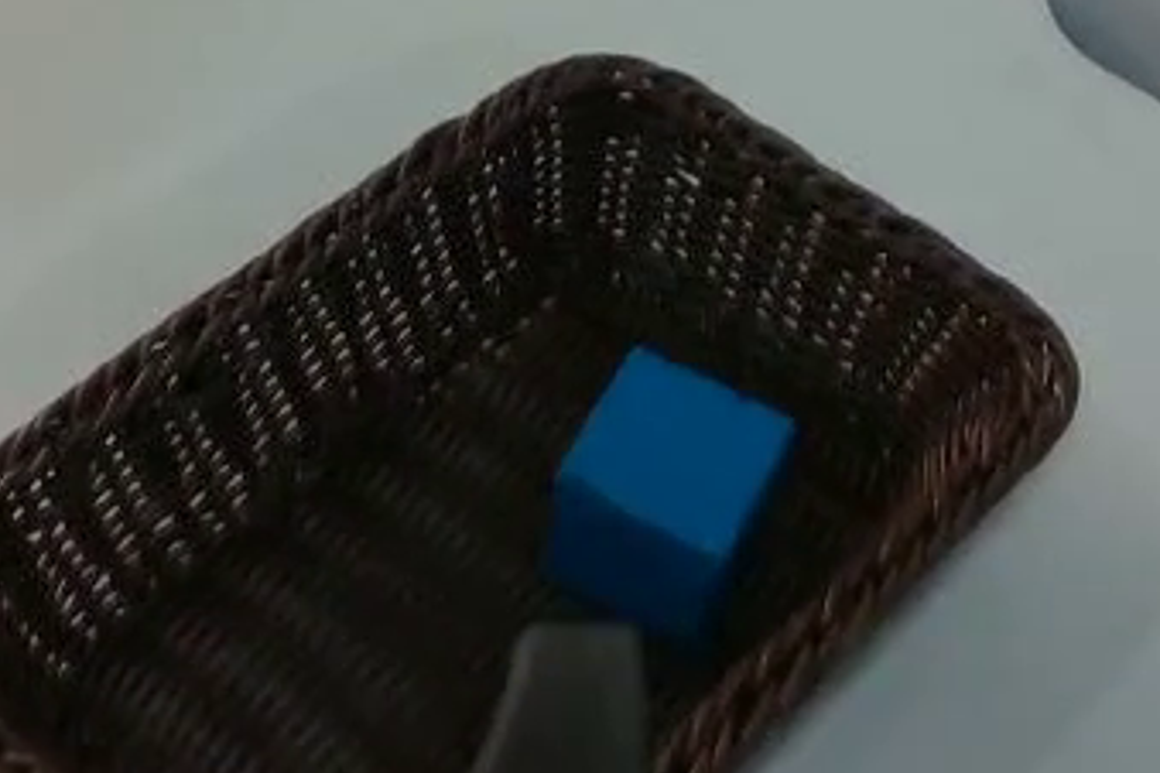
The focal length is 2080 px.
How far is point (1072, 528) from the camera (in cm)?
62.7
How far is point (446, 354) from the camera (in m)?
0.65
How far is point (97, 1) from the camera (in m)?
0.78
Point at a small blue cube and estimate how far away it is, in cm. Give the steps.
Location: (668, 470)
Edges: (605, 608), (710, 381)
Apparent size = √((710 - 605)² + (608 - 381)²) = 250 px
Actual size ≈ 7.0 cm
Depth = focal length · actual size / apparent size = 2080 · 7.0 / 250 = 58.2 cm
